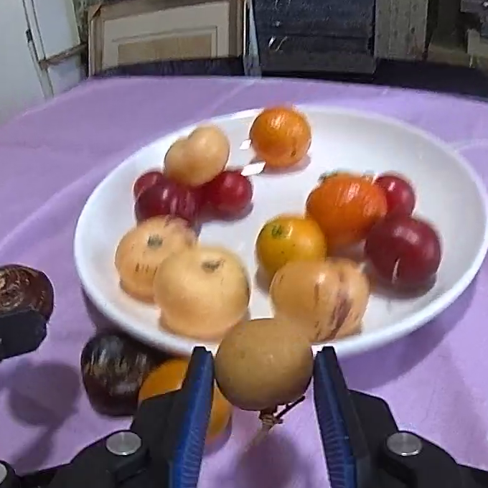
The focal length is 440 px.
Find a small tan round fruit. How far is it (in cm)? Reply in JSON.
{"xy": [262, 363], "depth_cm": 11.6}
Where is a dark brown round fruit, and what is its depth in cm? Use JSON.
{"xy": [9, 290], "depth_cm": 16.4}
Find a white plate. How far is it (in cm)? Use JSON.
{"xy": [472, 225], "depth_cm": 23.2}
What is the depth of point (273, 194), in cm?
31.7
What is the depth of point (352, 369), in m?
0.207
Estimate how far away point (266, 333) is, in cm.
12.2
